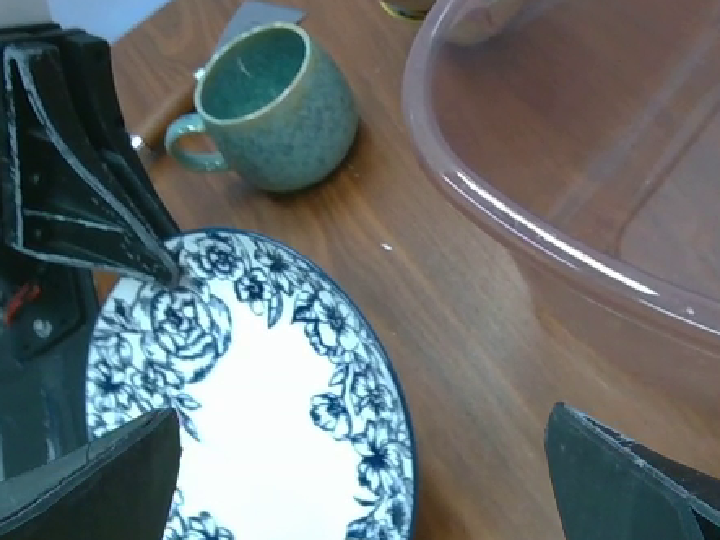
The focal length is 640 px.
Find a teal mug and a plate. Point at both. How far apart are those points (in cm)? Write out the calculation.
Teal mug: at (277, 109), depth ≈ 41.8 cm
Plate: at (286, 535), depth ≈ 33.2 cm
Gap in the image plane ≈ 25.3 cm
Depth gap = 41.8 - 33.2 = 8.6 cm
Distance = √(gap in the image plane² + depth gap²) = √(25.3² + 8.6²) = 26.7 cm
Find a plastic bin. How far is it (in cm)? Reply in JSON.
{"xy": [598, 109], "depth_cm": 42.0}
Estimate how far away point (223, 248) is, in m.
0.310
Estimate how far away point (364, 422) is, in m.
0.295
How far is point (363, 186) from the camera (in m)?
0.473
